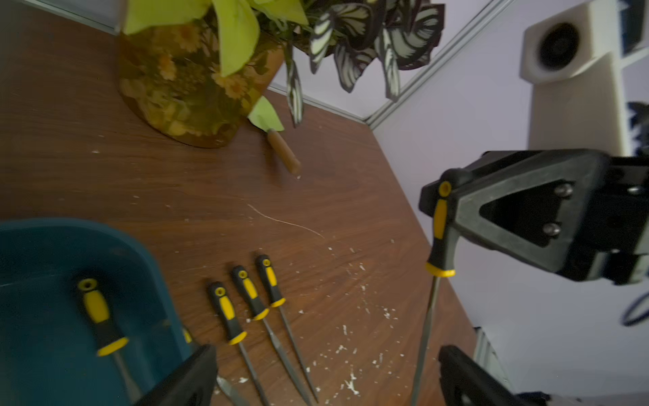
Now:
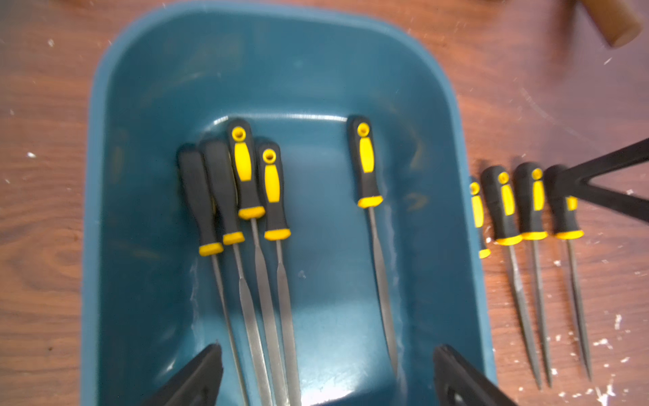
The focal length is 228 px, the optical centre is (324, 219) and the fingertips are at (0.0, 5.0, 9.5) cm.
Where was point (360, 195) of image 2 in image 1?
[98, 346]
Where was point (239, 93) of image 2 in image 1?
out of view
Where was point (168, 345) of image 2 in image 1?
out of view
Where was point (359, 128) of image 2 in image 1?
[81, 284]
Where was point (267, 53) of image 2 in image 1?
out of view
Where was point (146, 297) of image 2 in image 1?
out of view
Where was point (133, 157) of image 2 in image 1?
out of view
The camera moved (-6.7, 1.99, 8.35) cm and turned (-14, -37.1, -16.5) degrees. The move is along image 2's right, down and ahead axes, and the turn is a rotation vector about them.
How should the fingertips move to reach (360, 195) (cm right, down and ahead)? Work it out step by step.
In image 1: (98, 346)
Lens distortion: small
Corrected for the turn = (98, 346) rotated by (14, 37.1, 16.5) degrees = (288, 227)
Shift in x = 288 − 360 = -72 px
Pixels from centre = 288 − 324 = -36 px
Depth = (focal length × move right − pixels from centre × move ahead) / shift = (228 × (-6.7) − (-36) × 8.35) / (-72) = (-1527.6 − (-300.6)) / (-72) = -1227 / (-72) = 17.0 cm
Right of the camera ≈ 2.7 cm
Down from the camera ≈ -1.6 cm
Offset = (right, down, depth) − fingertips = (2.7, -1.6, 17.0) − (0.0, 5.0, 9.5) = (2.7, -6.6, 7.5) cm
Between the fingers? no
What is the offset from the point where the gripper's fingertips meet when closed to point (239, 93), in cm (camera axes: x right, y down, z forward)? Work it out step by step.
In image 1: out of view, so can't triangulate
Depth ≈ 14.5 cm
Right of the camera ≈ -5.4 cm
Down from the camera ≈ -7.5 cm
Offset = (right, down, depth) − fingertips = (-5.4, -7.5, 14.5) − (0.0, 5.0, 9.5) = (-5.4, -12.5, 5.0) cm
Between the fingers? no
